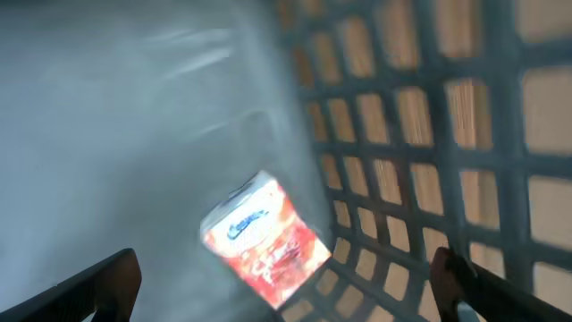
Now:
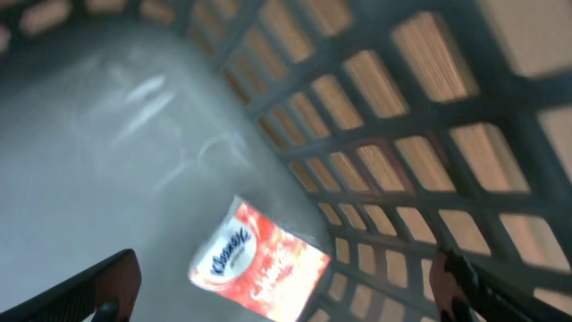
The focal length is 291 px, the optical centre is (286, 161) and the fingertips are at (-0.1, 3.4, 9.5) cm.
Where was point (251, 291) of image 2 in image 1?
[254, 265]
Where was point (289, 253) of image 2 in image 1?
[298, 240]
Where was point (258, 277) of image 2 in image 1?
[265, 254]
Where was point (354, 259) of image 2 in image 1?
[352, 262]
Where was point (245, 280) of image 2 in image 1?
[251, 254]
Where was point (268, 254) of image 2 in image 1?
[281, 235]
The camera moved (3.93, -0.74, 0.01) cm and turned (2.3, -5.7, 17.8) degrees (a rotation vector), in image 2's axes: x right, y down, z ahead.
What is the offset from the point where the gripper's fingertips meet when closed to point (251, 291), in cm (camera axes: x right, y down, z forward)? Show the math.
Match in image 1: (254, 265)
Lens distortion: small
Corrected for the turn = (254, 265) rotated by (-2.3, 5.7, -17.8) degrees = (318, 279)
Disparity in x = 318 - 251 = 67 px
Pixels from centre = 318 - 286 = 32 px
Depth = (focal length * move right - pixels from centre * move ahead) / disparity = (291 * 3.93 - 32 * 0.01) / 67 = (1143.63 - 0.32) / 67 = 1143.31 / 67 = 17.1 cm
Right of the camera = (x - centre x) * depth / focal length = (251 - 286) * 17.1 / 291 = -2.1 cm
Down from the camera = (y - centre y) * depth / focal length = (291 - 161) * 17.1 / 291 = 7.6 cm
From the fingertips = (right, down, depth) - fingertips = (-2.1, 7.6, 17.1) - (-0.1, 3.4, 9.5) = (-2.0, 4.2, 7.6) cm
If I closed now, would that point be between the fingertips? no
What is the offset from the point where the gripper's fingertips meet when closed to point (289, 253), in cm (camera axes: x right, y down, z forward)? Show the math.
Match in image 1: (298, 240)
Lens distortion: small
Corrected for the turn = (298, 240) rotated by (-2.3, 5.7, -17.8) degrees = (353, 241)
Disparity in x = 353 - 289 = 64 px
Pixels from centre = 353 - 286 = 67 px
Depth = (focal length * move right - pixels from centre * move ahead) / disparity = (291 * 3.93 - 67 * 0.01) / 64 = (1143.63 - 0.67) / 64 = 1142.96 / 64 = 17.9 cm
Right of the camera = (x - centre x) * depth / focal length = (289 - 286) * 17.9 / 291 = 0.2 cm
Down from the camera = (y - centre y) * depth / focal length = (253 - 161) * 17.9 / 291 = 5.7 cm
From the fingertips = (right, down, depth) - fingertips = (0.2, 5.7, 17.9) - (-0.1, 3.4, 9.5) = (0.3, 2.3, 8.4) cm
If I closed now, would that point be between the fingertips? no
